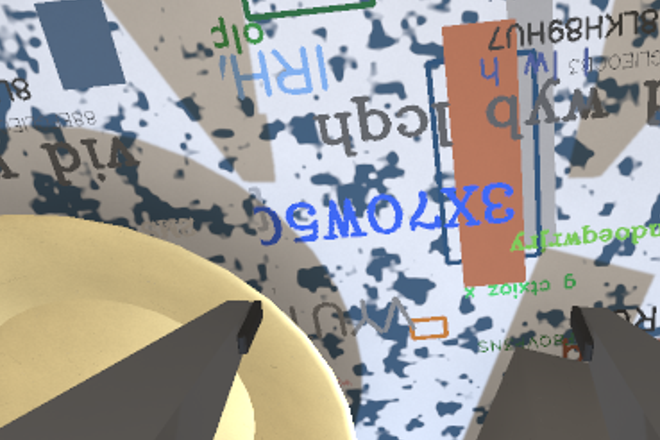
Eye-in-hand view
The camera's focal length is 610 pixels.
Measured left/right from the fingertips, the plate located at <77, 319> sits 0.103 m to the left.
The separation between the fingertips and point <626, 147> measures 0.073 m.
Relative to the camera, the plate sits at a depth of 0.184 m.
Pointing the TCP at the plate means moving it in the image down.
